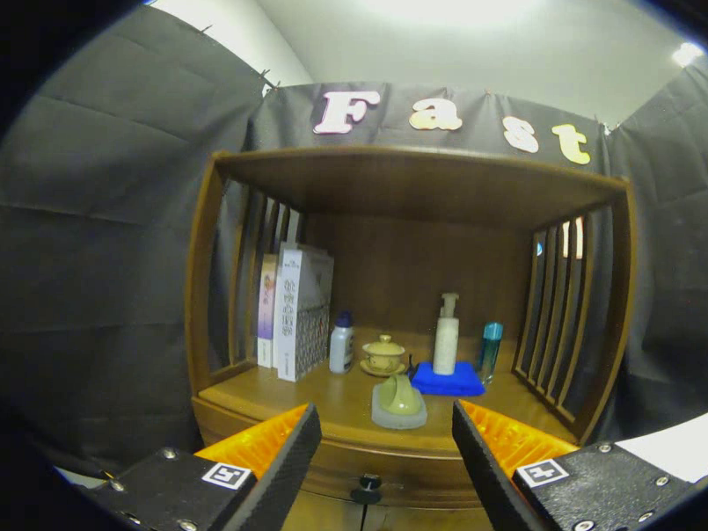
### Point (x=487, y=81) and the lidded yellow cup located at (x=384, y=354): which of them is farther from the lens?
It's point (x=487, y=81).

### depth from camera for the blue cloth located at (x=447, y=380)
Use centimetres.
Approximately 44.4 cm.

### Checking: how far is the counter stand white boxes located at (x=299, y=312) from my camera right now, in centimetres?
It's roughly 44.9 cm from the lens.

### What's the camera's distance to the pump bottle located at (x=446, y=336), in centimetres?
The pump bottle located at (x=446, y=336) sits about 50.2 cm away.

### Is the camera more than 9.5 cm away from point (x=590, y=423)?
Yes

### What's the distance to the teal bottle located at (x=490, y=350) from the camera position, in centimetres?
Around 46.8 cm.

